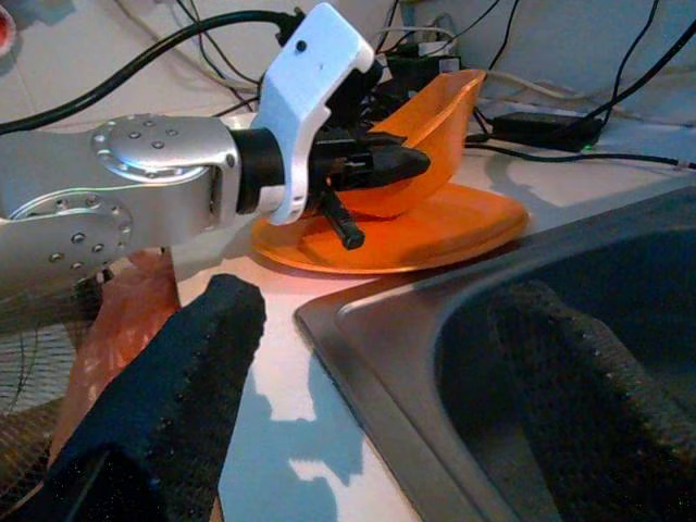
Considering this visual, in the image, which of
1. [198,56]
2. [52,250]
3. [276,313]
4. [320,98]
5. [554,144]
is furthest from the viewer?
[198,56]

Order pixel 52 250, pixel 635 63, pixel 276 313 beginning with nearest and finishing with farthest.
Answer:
pixel 52 250 < pixel 276 313 < pixel 635 63

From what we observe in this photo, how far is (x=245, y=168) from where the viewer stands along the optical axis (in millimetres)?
241

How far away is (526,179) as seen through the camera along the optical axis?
485 mm

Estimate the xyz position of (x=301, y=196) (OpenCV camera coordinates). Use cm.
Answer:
(-2.7, -3.6, 26.2)

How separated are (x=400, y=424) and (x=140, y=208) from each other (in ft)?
0.53

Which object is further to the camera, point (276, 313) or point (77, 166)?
point (276, 313)

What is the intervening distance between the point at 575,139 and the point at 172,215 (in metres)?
0.52

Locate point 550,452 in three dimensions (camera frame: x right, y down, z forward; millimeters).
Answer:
(38, 36, 80)

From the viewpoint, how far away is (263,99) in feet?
0.83

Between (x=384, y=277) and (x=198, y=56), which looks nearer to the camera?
(x=384, y=277)

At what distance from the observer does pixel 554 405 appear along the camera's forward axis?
3.12 inches

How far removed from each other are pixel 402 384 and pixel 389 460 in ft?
0.15

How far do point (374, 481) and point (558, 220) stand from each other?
11.88 inches

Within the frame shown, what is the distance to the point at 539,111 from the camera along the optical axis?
0.64m

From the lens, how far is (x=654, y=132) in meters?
0.51

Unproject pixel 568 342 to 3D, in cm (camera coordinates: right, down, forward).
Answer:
(3.9, 1.5, 7.6)

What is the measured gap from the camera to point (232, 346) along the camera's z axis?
8.4 cm

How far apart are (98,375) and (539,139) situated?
0.61 metres

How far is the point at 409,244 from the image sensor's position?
355 mm

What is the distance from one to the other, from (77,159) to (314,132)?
11.5 cm

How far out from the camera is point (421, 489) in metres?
0.18

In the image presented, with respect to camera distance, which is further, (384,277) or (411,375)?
(384,277)
